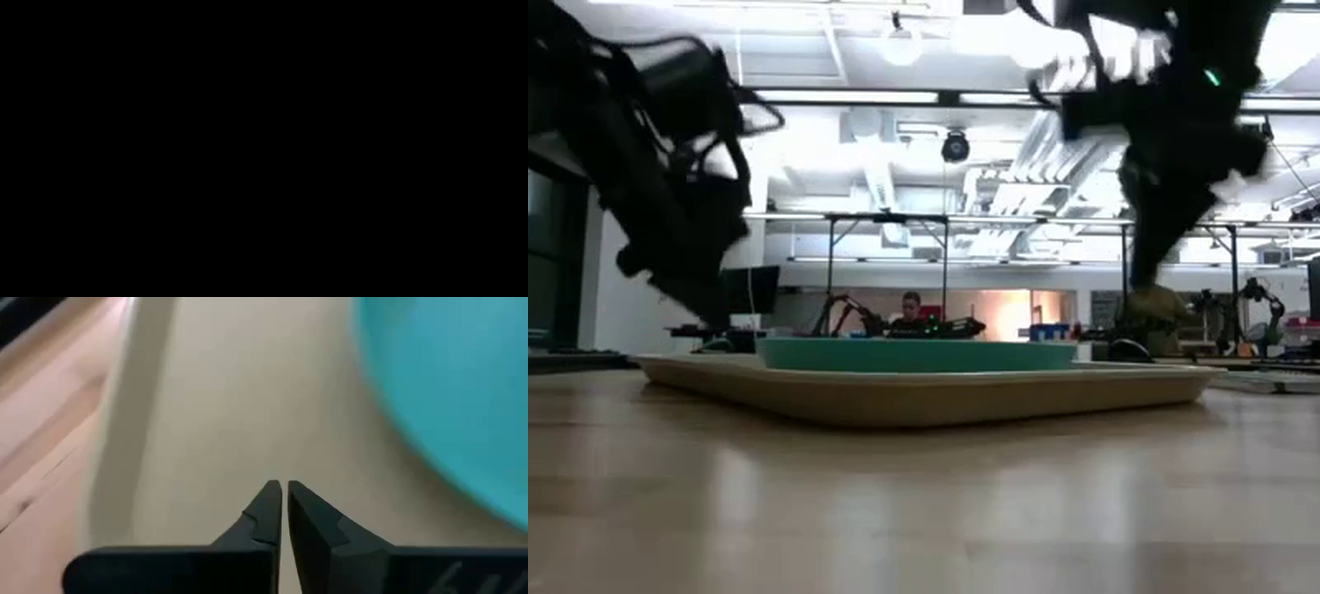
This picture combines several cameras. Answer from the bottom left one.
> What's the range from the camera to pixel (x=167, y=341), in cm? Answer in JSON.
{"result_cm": 18.6}
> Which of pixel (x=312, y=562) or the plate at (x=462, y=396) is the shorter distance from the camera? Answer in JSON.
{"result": "pixel (x=312, y=562)"}
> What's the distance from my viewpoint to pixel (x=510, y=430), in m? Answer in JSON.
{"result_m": 0.149}
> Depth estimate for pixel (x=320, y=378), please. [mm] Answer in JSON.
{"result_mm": 174}
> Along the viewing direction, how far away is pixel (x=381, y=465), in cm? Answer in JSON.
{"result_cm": 15.7}
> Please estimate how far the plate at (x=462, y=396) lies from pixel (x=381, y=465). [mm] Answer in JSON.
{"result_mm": 63}
